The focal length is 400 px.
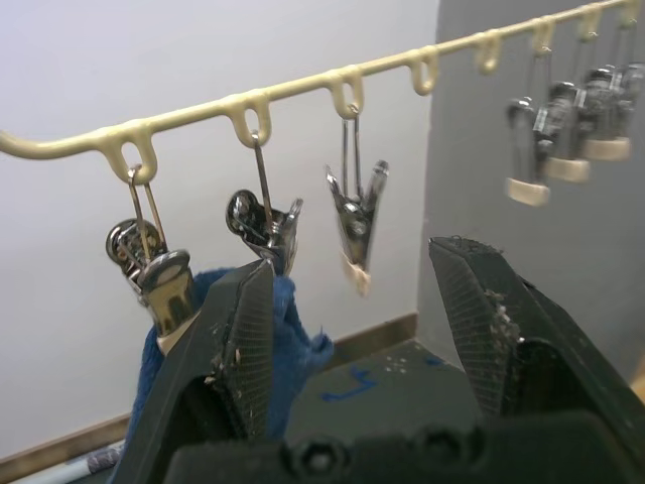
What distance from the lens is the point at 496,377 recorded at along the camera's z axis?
0.069 m

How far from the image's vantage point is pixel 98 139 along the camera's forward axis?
11.8 centimetres

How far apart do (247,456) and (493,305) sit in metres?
0.047

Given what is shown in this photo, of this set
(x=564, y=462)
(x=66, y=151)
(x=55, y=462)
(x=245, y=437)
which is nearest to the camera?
(x=564, y=462)

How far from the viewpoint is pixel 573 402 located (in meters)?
0.060

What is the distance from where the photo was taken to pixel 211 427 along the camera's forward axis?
6.6 centimetres

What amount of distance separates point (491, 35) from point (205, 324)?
0.159 metres

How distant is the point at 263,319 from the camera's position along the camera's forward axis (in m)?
0.092

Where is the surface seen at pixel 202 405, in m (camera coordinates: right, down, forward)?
(-0.020, 0.027, 0.065)

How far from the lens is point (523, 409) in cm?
6.7

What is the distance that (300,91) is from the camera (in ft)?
0.459

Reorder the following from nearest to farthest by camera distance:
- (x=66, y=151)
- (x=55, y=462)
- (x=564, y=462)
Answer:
(x=564, y=462) < (x=66, y=151) < (x=55, y=462)

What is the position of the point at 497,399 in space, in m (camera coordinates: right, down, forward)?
(0.030, 0.028, 0.070)

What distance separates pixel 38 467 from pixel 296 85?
1.085 meters

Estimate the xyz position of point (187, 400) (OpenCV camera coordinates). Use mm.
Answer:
(-22, 25, 62)

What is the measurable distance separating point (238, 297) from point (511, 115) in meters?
0.195

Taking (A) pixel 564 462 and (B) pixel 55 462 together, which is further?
(B) pixel 55 462

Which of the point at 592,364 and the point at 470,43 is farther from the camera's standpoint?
the point at 470,43

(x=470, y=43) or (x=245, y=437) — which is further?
(x=470, y=43)

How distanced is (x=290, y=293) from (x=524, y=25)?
15.1 centimetres

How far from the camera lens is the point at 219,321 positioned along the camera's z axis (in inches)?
2.91

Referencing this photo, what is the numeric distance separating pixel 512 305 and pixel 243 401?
0.050 metres

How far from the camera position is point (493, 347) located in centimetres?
6.9
